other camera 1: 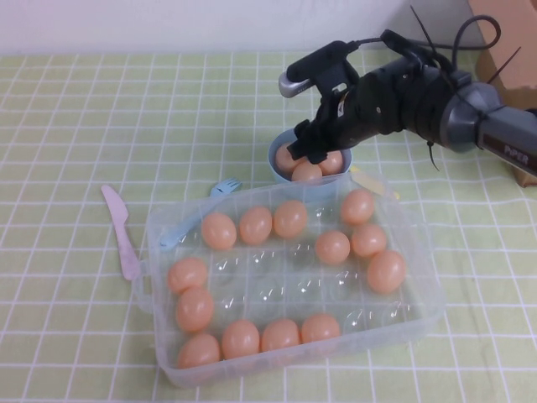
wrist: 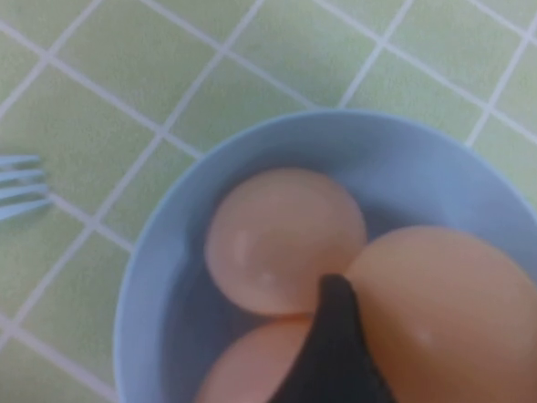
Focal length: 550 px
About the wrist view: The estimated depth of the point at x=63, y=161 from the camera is 18cm.
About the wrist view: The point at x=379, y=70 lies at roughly 21cm from the camera.
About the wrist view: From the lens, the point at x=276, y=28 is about 21cm away.
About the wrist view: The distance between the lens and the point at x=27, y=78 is 19cm.
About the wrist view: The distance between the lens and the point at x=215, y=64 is 20cm.
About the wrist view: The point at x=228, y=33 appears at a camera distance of 21cm.
